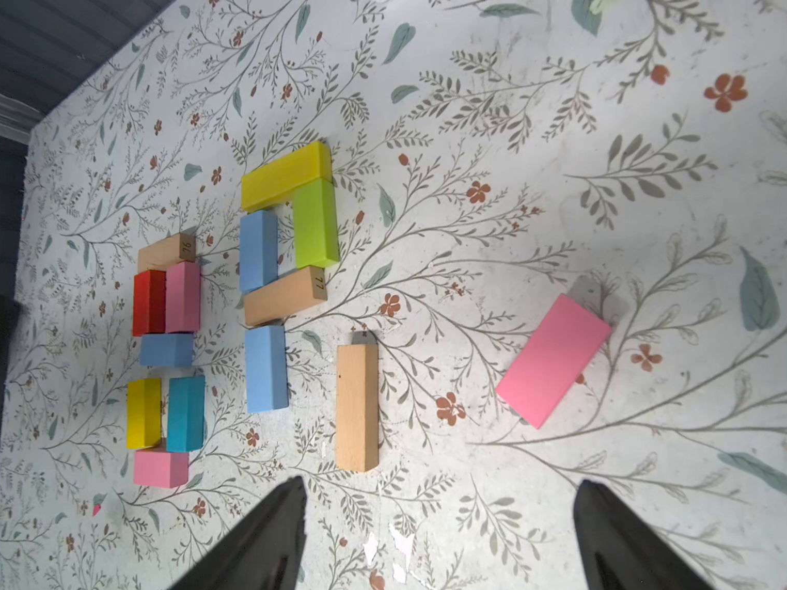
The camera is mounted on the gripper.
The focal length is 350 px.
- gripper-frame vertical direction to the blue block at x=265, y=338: Down
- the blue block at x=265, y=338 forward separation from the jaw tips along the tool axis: 166 millimetres
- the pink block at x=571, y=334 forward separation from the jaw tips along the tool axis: 87 millimetres
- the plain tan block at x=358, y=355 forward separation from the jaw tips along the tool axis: 128 millimetres
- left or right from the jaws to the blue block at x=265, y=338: Left
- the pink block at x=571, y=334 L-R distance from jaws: Right 62 millimetres
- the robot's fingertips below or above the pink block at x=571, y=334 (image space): Below
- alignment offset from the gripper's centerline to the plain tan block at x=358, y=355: Left 59 millimetres; down 43 millimetres
